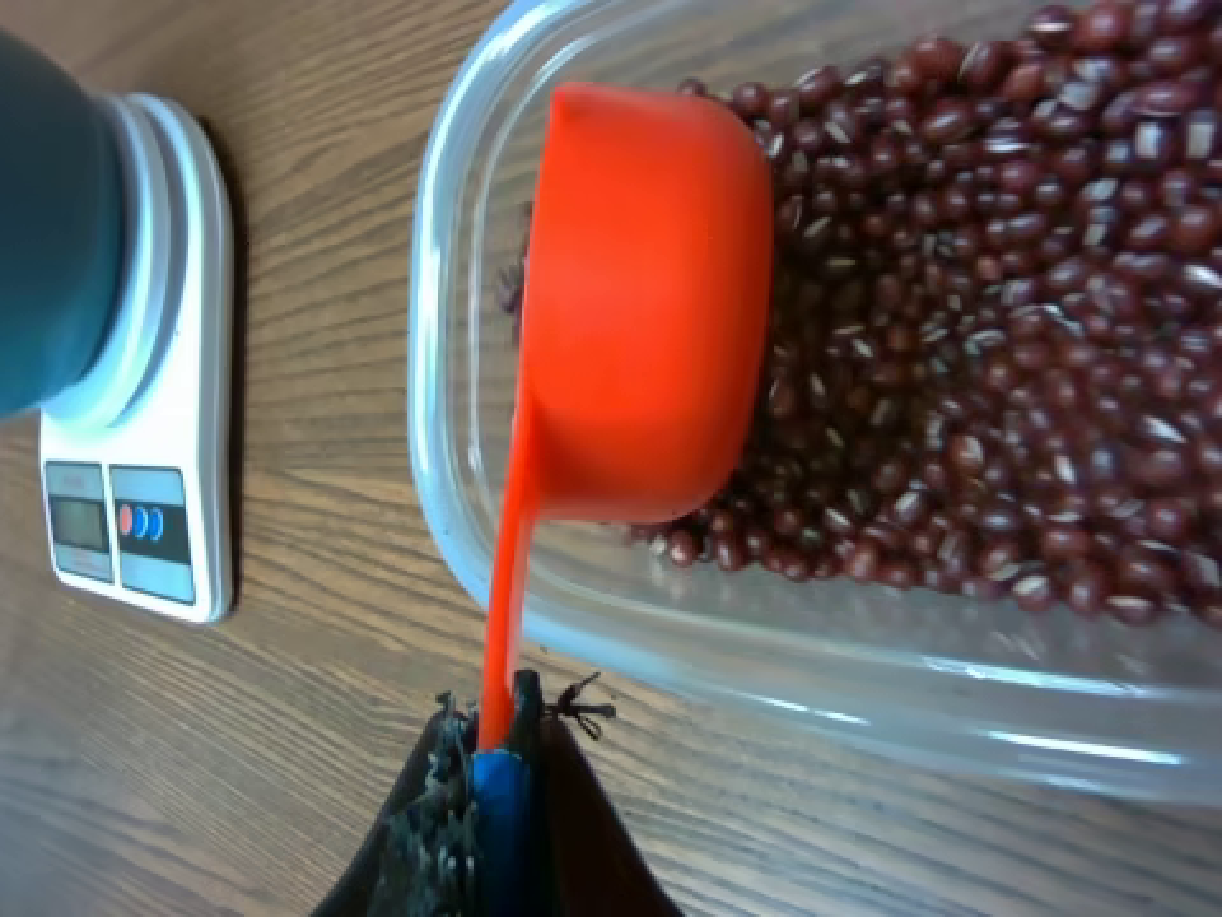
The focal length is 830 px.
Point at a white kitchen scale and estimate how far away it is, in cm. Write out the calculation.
Pixel: (136, 424)
Edges: (137, 95), (137, 604)
Size in the image = 604 - 95 = 509 px
Actual size ≈ 21.0 cm
Distance from the camera = focal length · actual size / size in the image = 830 · 21.0 / 509 = 34.2 cm
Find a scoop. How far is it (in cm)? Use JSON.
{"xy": [650, 225], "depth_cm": 10.2}
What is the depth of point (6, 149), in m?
0.27
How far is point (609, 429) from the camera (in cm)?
10.4
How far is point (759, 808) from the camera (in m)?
0.19
